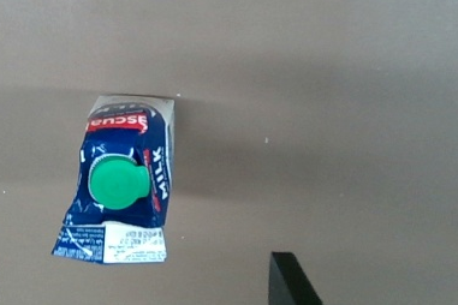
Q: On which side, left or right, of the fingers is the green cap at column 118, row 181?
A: Left
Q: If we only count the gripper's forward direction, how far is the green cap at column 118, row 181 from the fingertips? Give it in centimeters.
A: About 11.3cm
